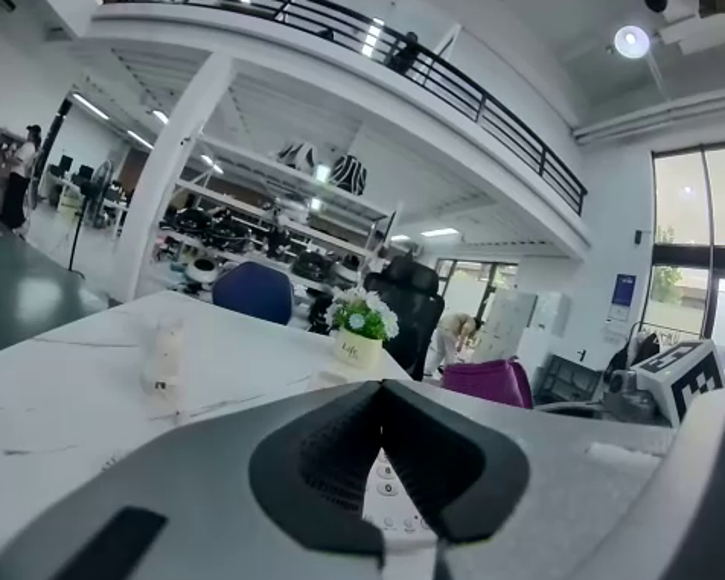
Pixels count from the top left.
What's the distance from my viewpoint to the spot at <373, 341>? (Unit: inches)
about 22.5 inches
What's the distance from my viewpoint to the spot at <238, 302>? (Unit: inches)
about 45.8 inches
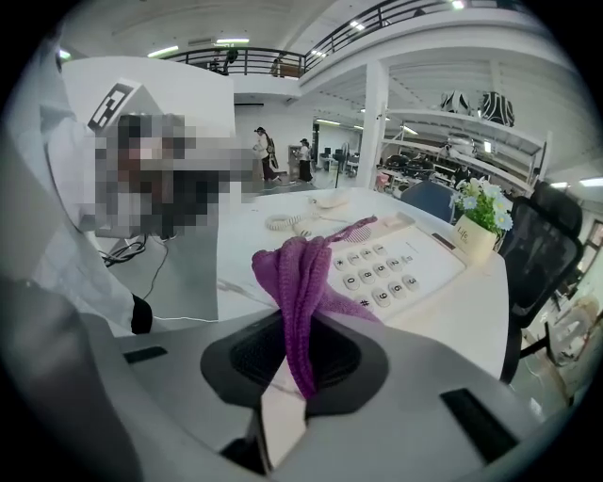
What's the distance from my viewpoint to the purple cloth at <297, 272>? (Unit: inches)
about 4.0 inches
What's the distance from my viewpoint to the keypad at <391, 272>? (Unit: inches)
about 5.5 inches
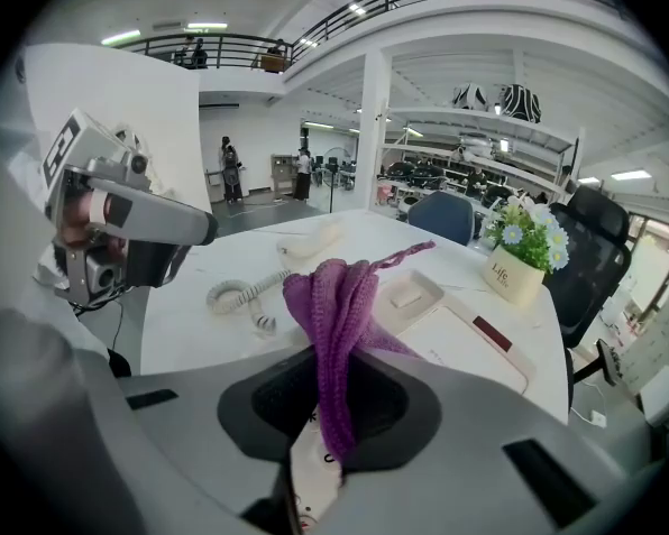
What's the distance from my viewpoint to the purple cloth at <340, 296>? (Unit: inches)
about 4.0 inches
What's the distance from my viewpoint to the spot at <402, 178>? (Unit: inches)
about 70.4 inches
